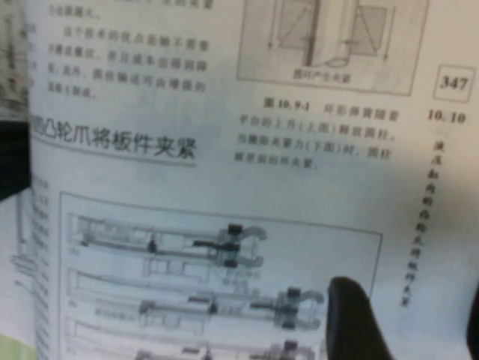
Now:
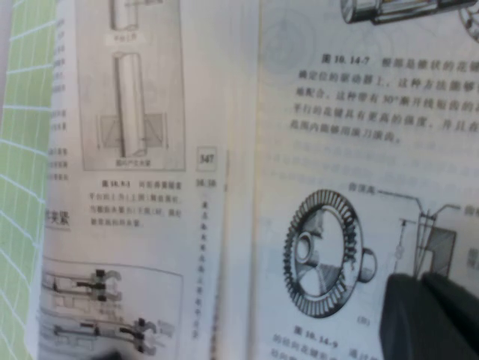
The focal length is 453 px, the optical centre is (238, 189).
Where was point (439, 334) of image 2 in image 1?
on the gripper
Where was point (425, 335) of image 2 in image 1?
on the gripper
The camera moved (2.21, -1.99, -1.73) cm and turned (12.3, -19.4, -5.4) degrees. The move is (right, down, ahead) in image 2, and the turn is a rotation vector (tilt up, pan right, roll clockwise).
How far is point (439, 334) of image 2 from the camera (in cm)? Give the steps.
Same point in image 1: it moves with the camera, so can't triangulate
Depth by eye ~ 8.7 cm
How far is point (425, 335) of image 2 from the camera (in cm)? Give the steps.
Same point in image 1: it moves with the camera, so can't triangulate
Depth by eye ~ 8.7 cm
